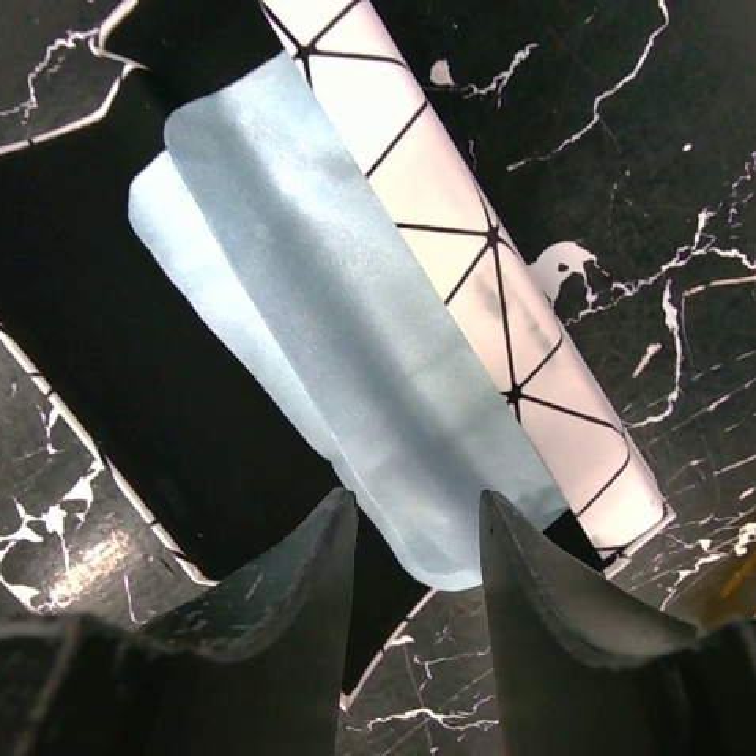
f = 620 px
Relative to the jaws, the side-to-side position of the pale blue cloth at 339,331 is 19 millimeters left.
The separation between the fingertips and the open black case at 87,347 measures 81 millimeters.
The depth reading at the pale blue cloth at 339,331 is 155 millimeters.
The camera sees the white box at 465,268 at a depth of 132 millimeters.
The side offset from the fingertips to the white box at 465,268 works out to 11 millimeters right.
